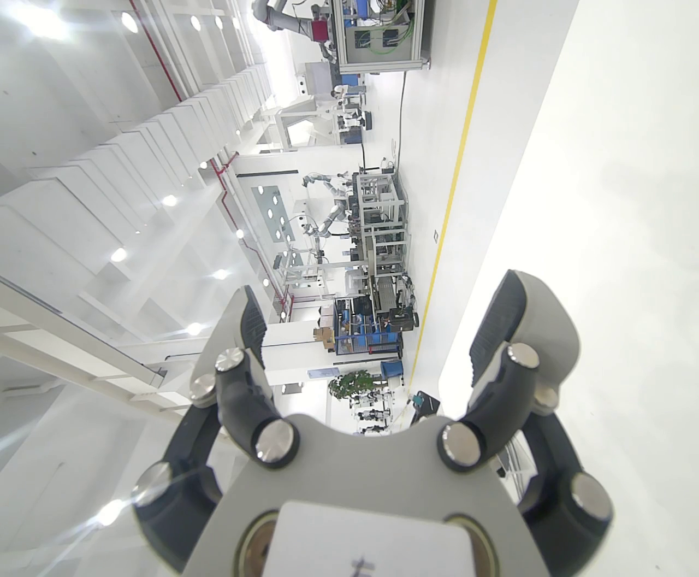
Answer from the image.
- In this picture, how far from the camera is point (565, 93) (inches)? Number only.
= 9.7
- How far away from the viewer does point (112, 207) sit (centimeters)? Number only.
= 287.4
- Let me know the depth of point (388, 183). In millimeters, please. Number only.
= 4243
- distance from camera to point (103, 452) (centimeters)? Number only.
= 373.8
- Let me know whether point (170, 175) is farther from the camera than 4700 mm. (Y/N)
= N
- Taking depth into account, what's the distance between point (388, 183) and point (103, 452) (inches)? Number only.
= 245.0
